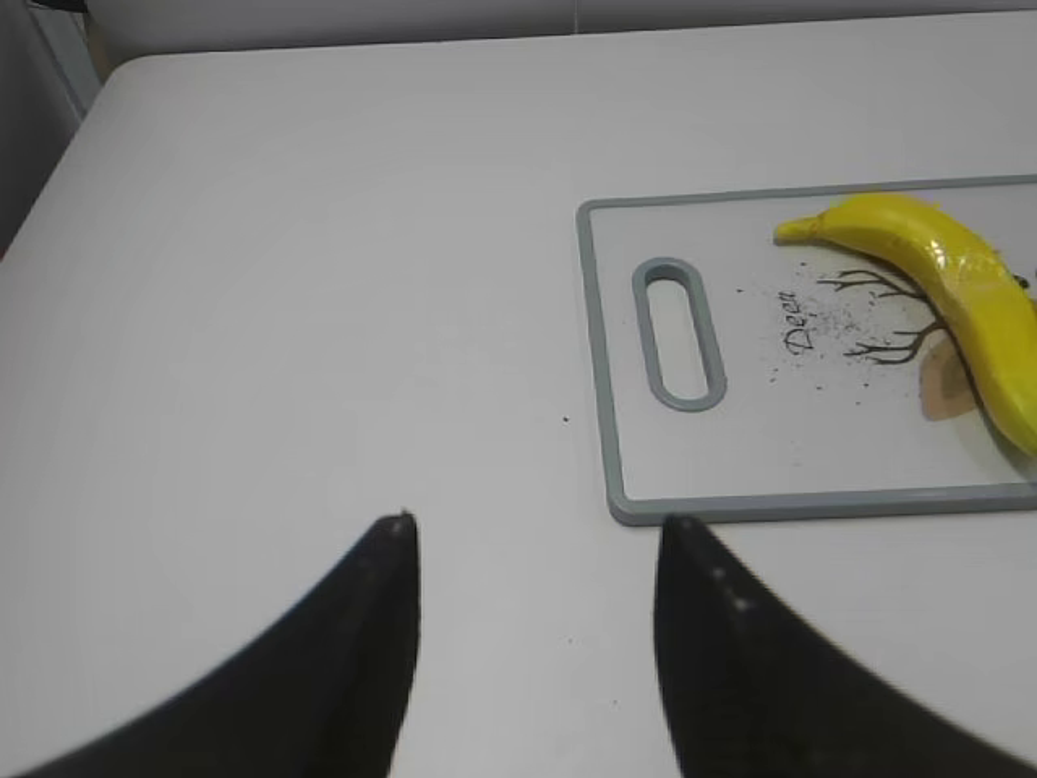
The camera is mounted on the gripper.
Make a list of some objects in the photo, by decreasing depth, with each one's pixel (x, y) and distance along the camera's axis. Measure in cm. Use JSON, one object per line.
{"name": "white cutting board", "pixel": [806, 423], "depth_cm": 39.5}
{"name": "yellow banana", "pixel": [990, 318], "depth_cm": 39.5}

